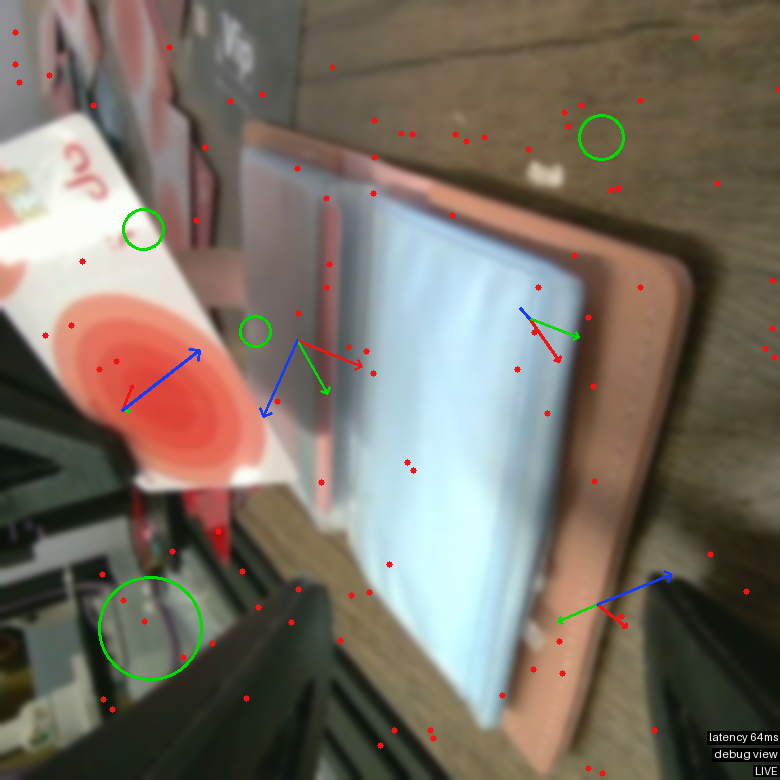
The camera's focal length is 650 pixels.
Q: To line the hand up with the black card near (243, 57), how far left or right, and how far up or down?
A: Left by 74 mm; up by 79 mm.
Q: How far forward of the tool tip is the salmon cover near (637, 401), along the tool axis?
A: 12 mm.
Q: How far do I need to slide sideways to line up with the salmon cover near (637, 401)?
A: Right by 22 mm.
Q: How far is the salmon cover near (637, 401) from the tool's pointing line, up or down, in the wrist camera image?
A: Up by 30 mm.
